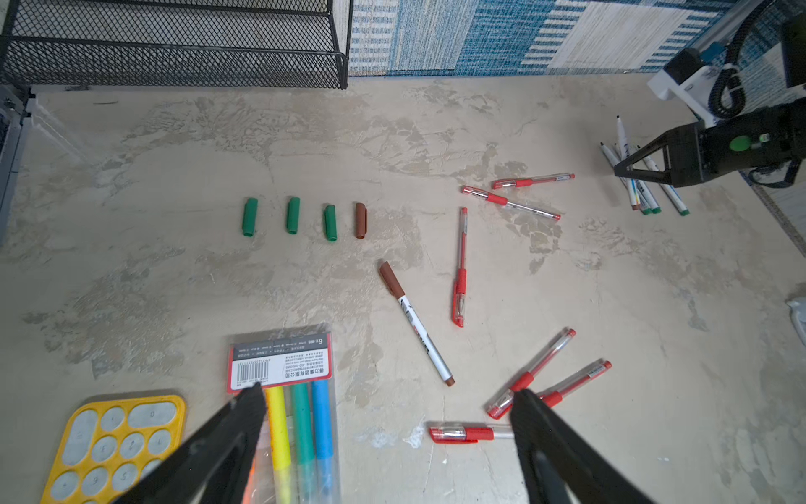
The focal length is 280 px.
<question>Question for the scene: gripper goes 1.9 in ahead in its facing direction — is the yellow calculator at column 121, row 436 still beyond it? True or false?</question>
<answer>True.</answer>
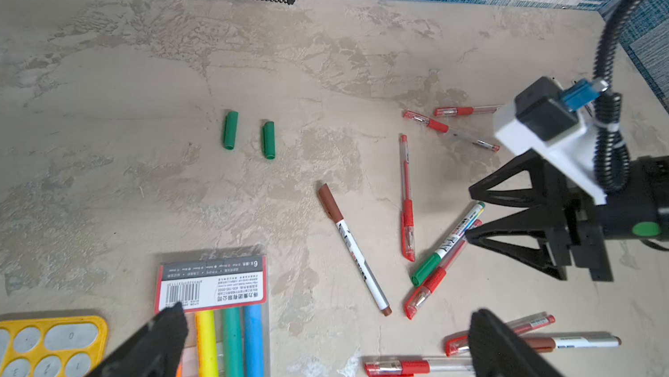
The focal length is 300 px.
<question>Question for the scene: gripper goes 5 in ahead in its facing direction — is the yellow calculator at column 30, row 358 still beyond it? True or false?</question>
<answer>False.</answer>
